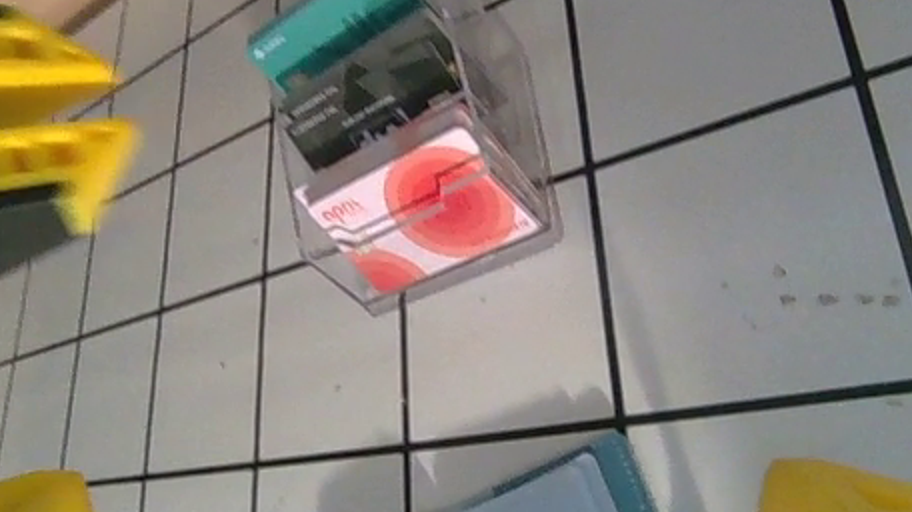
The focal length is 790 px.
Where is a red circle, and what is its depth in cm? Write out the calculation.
Location: (451, 209)
Edges: (413, 155), (482, 251)
Size in the image = sqrt((482 - 413)^2 + (251 - 155)^2) = 118 px
Real size: about 5.0 cm
Distance from the camera = focal length * real size / size in the image = 790 * 5.0 / 118 = 33.5 cm
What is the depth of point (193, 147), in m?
0.526
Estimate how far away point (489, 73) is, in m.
0.325
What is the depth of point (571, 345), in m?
0.302
